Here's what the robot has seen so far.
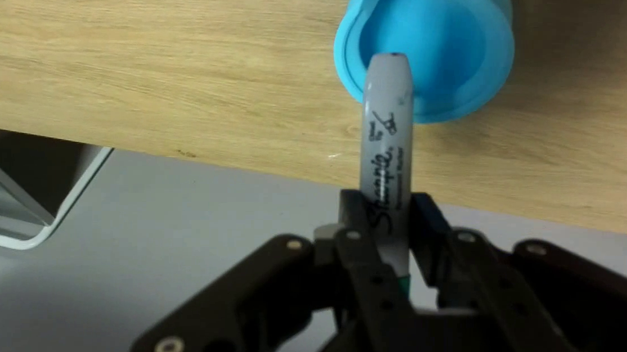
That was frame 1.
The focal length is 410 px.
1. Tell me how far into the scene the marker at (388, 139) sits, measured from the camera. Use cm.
15.7 cm
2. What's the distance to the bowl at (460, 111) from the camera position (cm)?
25.0 cm
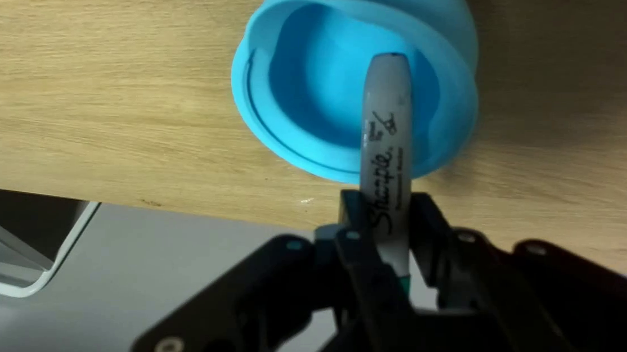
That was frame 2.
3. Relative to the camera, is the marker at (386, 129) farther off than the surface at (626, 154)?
no
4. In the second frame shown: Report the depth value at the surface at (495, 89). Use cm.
23.4 cm
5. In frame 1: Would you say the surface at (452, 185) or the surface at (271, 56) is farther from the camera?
the surface at (452, 185)
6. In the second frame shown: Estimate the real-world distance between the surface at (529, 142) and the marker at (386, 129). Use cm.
14.7 cm
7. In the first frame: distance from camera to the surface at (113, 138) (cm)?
52.9 cm
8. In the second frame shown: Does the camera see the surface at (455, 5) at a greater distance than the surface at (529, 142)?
no
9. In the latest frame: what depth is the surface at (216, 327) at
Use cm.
8.7 cm
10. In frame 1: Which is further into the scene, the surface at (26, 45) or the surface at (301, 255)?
the surface at (26, 45)
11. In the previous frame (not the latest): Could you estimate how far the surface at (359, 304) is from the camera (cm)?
9.0 cm
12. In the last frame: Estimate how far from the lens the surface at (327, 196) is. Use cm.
36.0 cm
